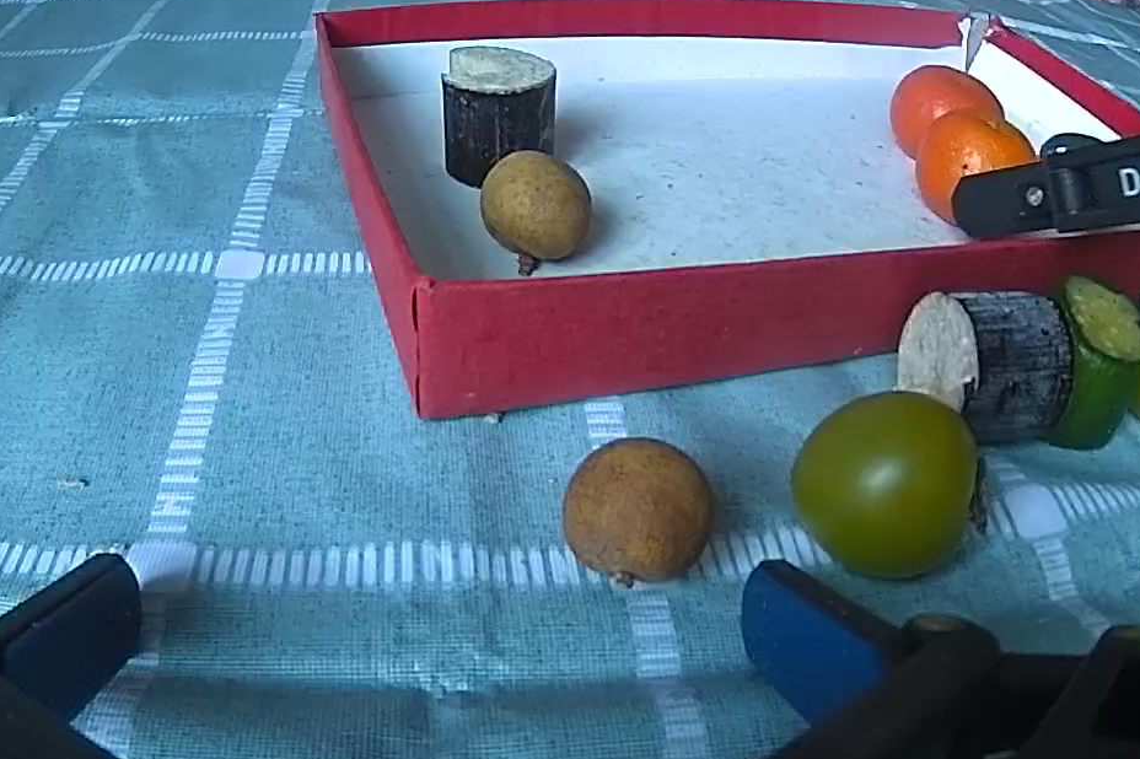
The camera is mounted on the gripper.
Left/right direction to push the loose longan to the cucumber slice: right.
Looking at the image, the cucumber slice is positioned relative to the loose longan in this vertical direction: up.
